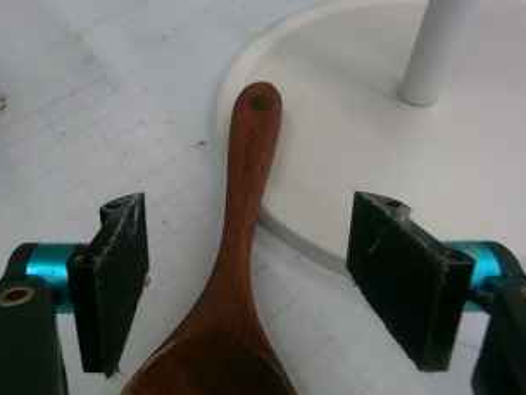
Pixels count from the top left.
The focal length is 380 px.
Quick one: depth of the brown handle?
17.5 cm
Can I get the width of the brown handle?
1.6 cm
